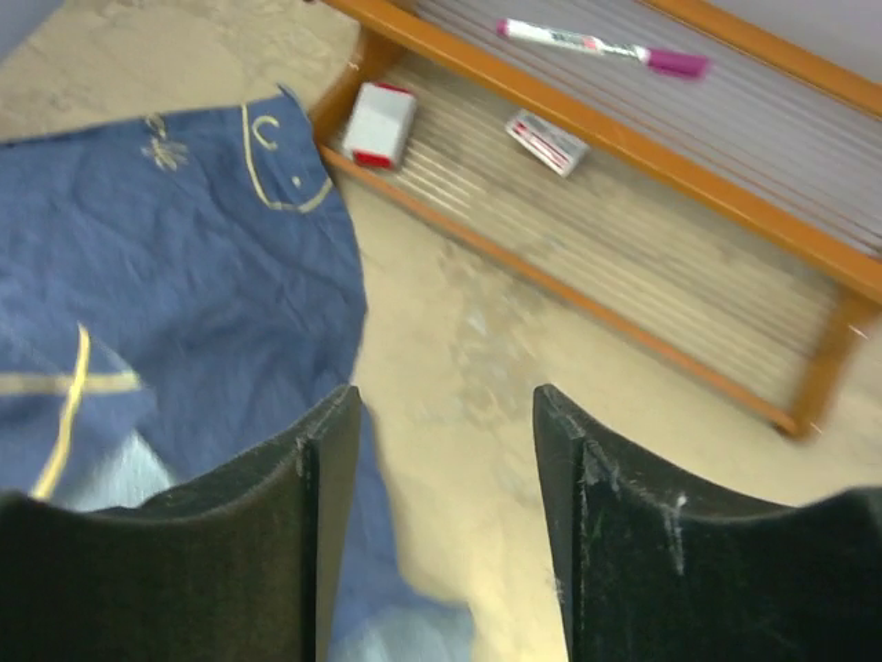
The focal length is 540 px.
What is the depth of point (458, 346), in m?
0.46
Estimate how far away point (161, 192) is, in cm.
39.3
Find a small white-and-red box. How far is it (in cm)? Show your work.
Position in the image: (383, 111)
Endpoints: (367, 166), (391, 85)
Span in pixels = sqrt((391 - 367)^2 + (166 - 85)^2) = 84 px
Actual span: about 8.0 cm
Distance from the camera = focal length * actual span / span in pixels = 540 * 8.0 / 84 = 51.4 cm
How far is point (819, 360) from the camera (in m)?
0.45
